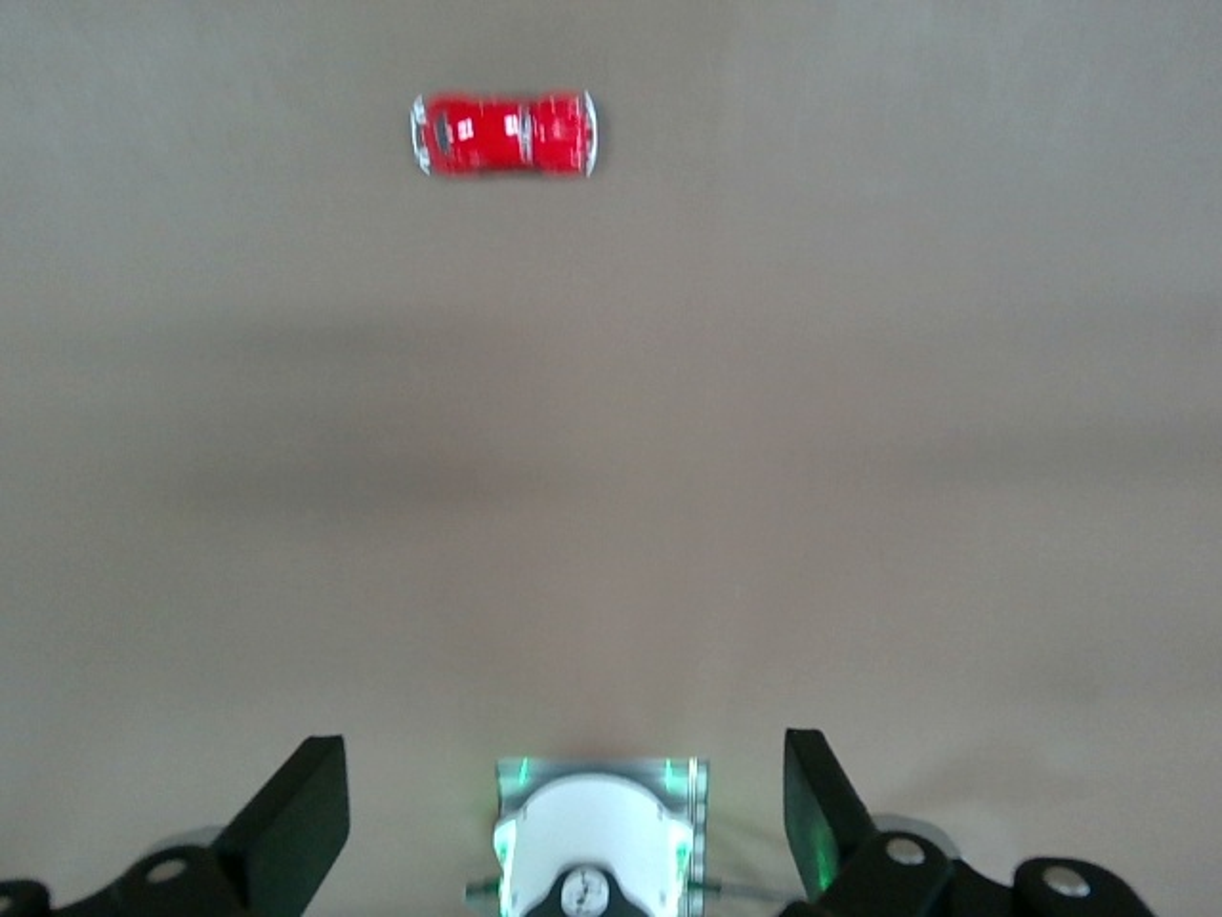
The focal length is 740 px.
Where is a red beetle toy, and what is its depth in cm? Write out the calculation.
Pixel: (506, 134)
Opposite edges: (411, 133), (598, 133)
Size in the image = 598 - 411 = 187 px
Actual size: about 12.0 cm
Depth = focal length * actual size / size in the image = 740 * 12.0 / 187 = 47.5 cm
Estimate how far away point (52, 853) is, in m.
0.736
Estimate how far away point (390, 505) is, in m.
0.584
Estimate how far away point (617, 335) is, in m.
0.530
